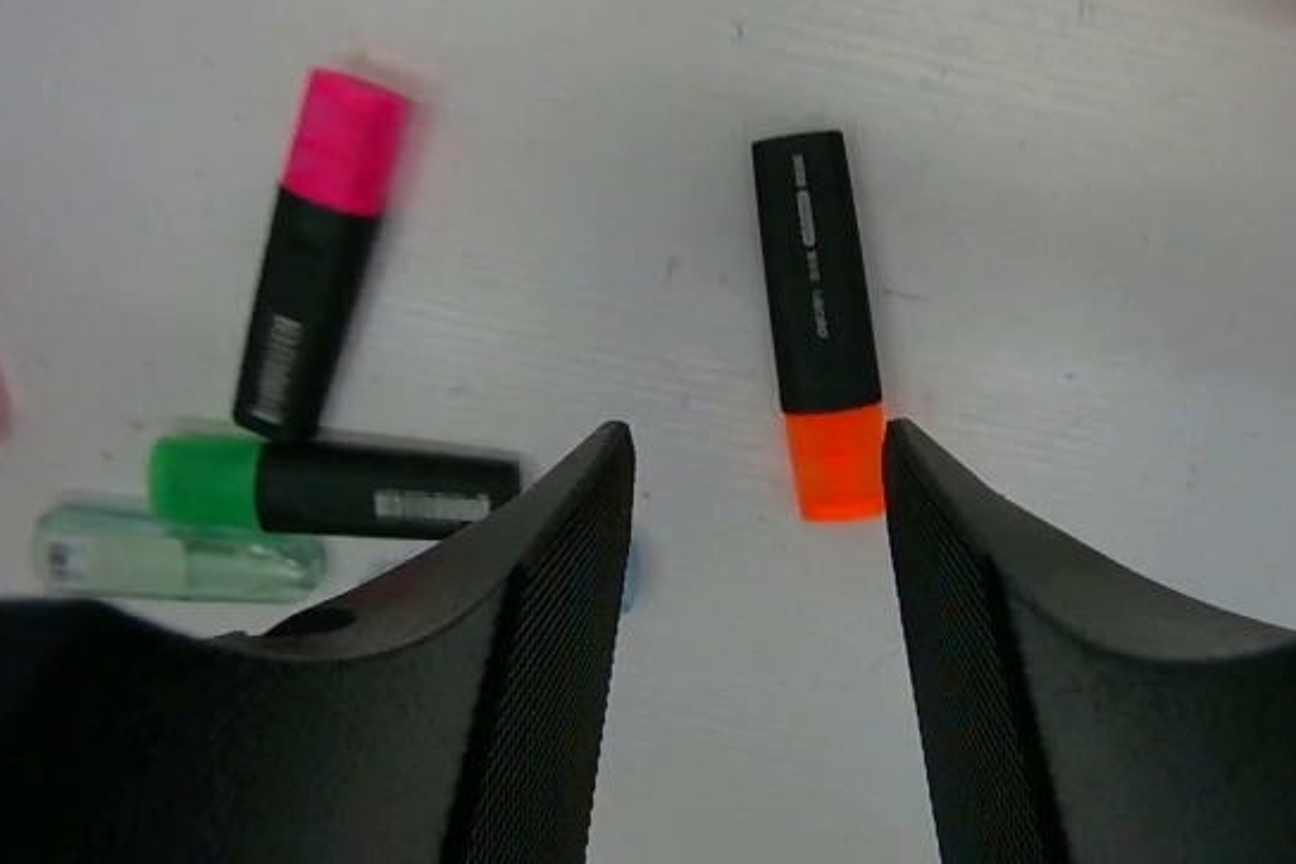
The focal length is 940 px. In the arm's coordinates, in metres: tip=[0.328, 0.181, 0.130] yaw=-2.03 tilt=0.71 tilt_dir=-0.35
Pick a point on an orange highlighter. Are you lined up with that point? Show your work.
Orange highlighter: pixel (804, 186)
Spot straight below the gripper: (797, 312)
Error right in the image ≈ 0.001 m
Error up in the image ≈ 0.033 m
Image right, in the arm's axes = (cos(yaw), sin(yaw)) = (cos(-2.03), sin(-2.03)) = (-0.443, -0.896)
Image up, in the arm's axes = (-sin(yaw), cos(yaw)) = (0.896, -0.443)
Move = error right · image right + error up · image up = 0.001 · (-0.443, -0.896) + 0.033 · (0.896, -0.443) = (0.029, -0.016) m
New position = tip + move = (0.328, 0.181) + (0.029, -0.016) = (0.357, 0.165) m
Distance to move = √(0.029² + (-0.016)²) = 0.033 m
Lined up (within 0.02 m)? 0.033 ≥ 0.02, so no
